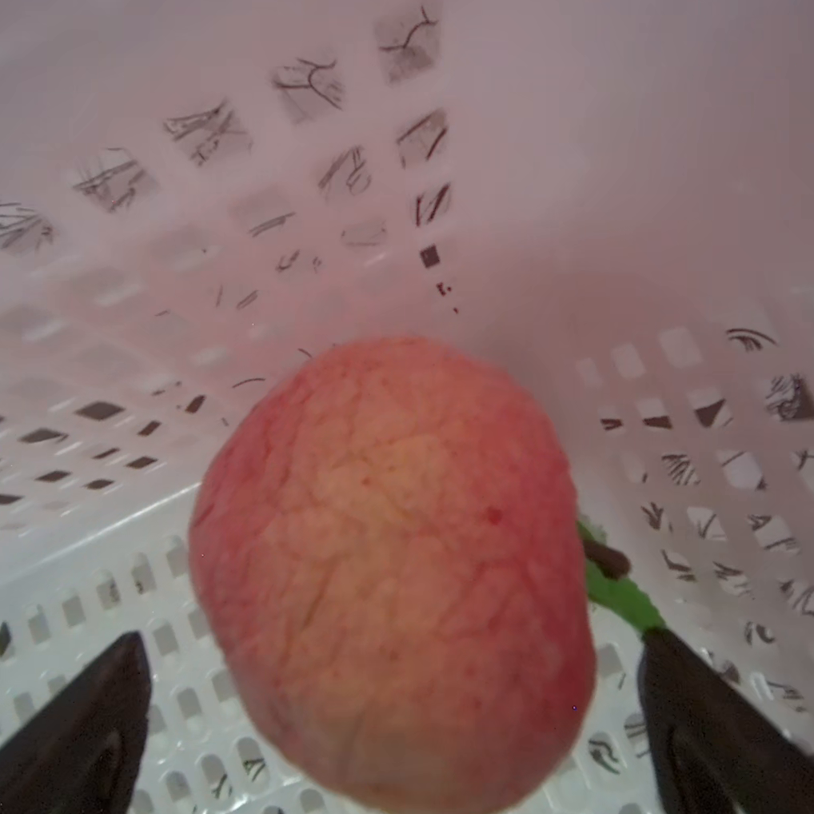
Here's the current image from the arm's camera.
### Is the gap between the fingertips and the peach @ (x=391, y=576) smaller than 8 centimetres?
yes

